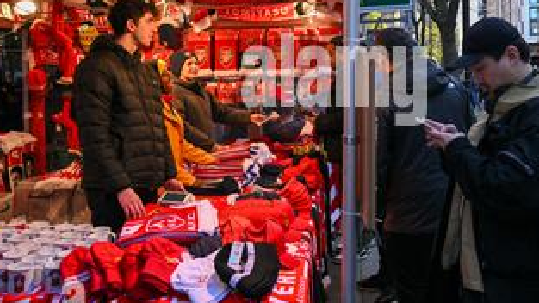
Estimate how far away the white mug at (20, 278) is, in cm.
282.8
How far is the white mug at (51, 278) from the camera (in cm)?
282.2
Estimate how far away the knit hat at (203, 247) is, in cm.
296.3
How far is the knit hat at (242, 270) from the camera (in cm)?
267.6
